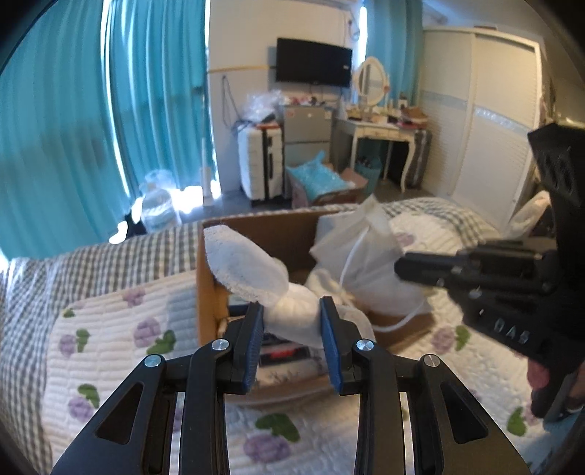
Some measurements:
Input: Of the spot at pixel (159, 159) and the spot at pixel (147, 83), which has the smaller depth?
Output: the spot at pixel (147, 83)
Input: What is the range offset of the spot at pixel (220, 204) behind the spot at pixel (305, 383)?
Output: 1750 mm
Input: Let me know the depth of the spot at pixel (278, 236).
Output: 288 mm
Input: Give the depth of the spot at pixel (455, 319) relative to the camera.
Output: 277 mm
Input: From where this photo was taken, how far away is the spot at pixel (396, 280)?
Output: 162 mm
